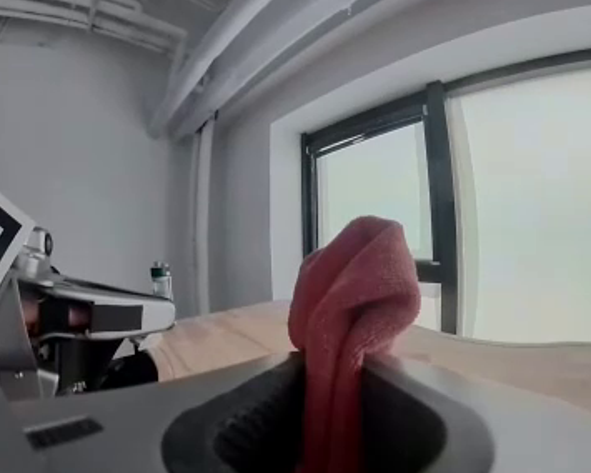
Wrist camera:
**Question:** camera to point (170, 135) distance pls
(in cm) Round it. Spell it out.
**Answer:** two hundred twelve centimetres

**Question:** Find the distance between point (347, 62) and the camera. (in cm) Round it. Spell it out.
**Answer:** one hundred four centimetres

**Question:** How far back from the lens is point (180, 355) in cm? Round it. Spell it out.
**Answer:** sixty-nine centimetres

